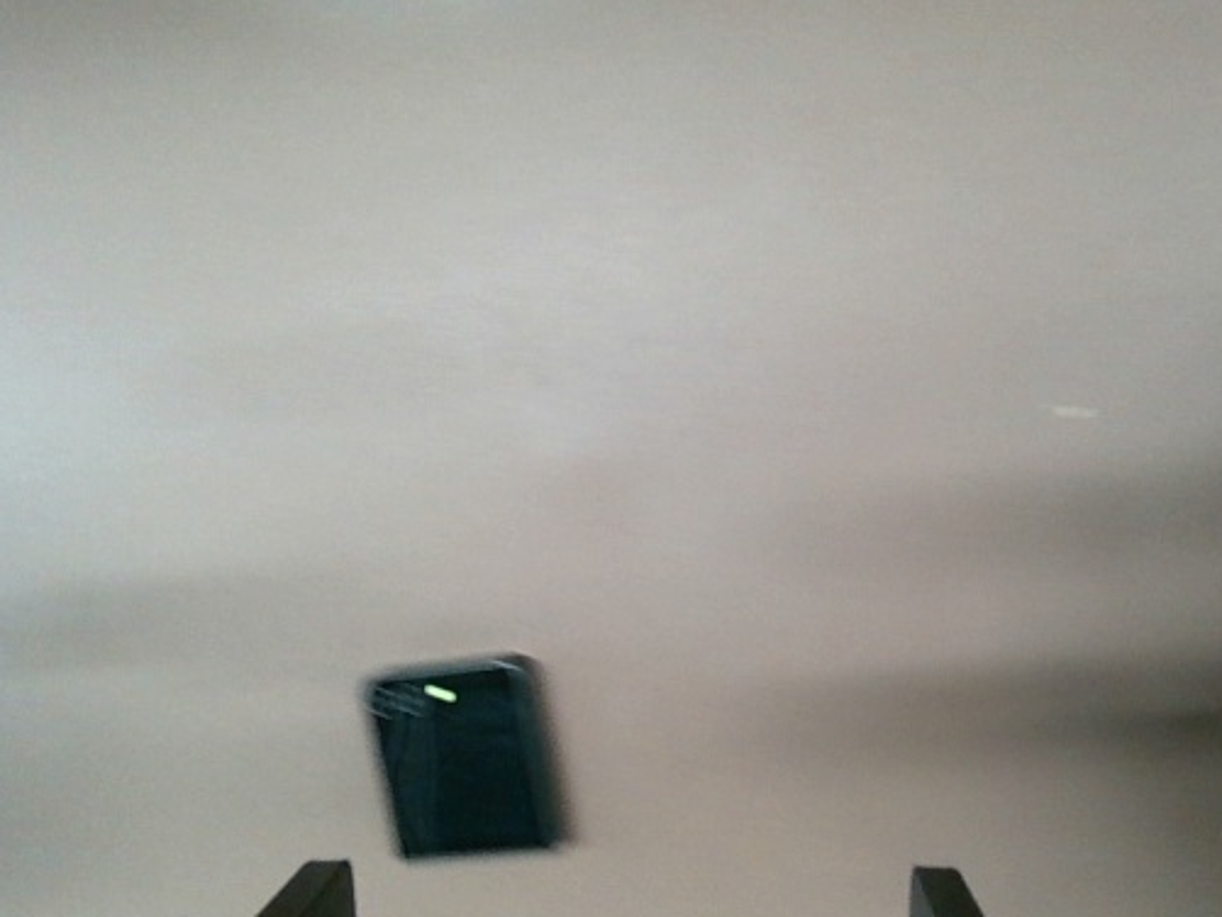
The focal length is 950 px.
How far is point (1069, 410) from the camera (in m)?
0.335
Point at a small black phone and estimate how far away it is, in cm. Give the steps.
Position in the image: (467, 757)
Opposite edges: (449, 661), (476, 852)
Apparent size = sqrt((476 - 449)**2 + (852 - 661)**2) = 193 px
True size ~ 8.4 cm
Depth = focal length * true size / apparent size = 950 * 8.4 / 193 = 41.3 cm
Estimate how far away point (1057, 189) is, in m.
0.324
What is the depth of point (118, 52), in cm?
37.9
